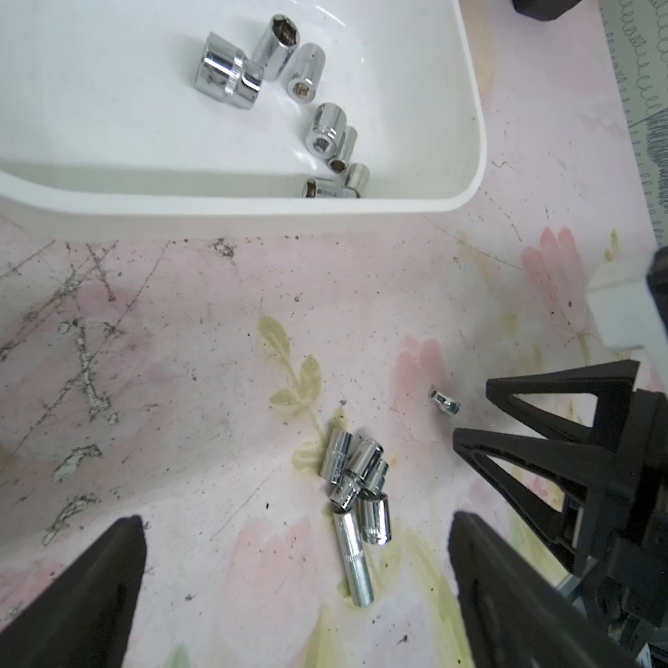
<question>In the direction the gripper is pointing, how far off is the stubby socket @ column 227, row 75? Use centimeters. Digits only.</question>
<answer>16.6</answer>
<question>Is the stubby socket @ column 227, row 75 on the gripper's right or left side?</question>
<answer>left</answer>
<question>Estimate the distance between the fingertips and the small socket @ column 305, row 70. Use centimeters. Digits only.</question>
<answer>22.7</answer>
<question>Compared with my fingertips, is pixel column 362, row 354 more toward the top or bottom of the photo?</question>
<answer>top</answer>
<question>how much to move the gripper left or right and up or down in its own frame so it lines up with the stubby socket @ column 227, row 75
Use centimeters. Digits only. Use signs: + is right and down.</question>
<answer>(-3.6, -10.9)</answer>
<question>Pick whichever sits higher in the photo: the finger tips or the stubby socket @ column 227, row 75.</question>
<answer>the stubby socket @ column 227, row 75</answer>
